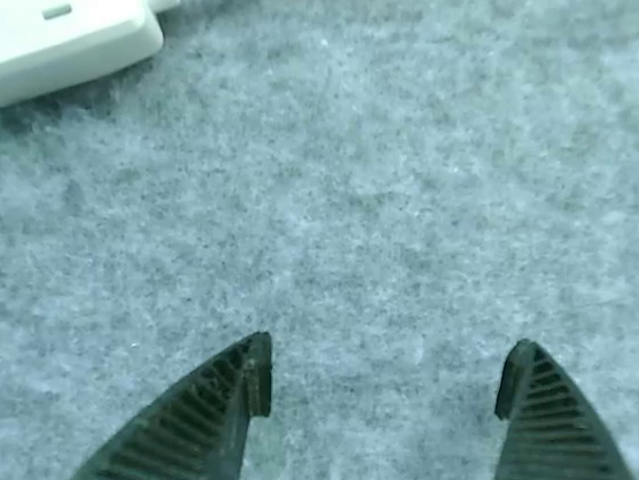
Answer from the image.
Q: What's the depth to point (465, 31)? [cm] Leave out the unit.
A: 14
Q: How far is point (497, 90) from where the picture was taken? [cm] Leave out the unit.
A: 14
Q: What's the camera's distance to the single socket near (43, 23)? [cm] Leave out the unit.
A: 12
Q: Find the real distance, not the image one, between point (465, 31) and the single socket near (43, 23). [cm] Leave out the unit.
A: 10
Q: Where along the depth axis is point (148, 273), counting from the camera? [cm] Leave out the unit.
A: 14
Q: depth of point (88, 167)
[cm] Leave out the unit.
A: 14
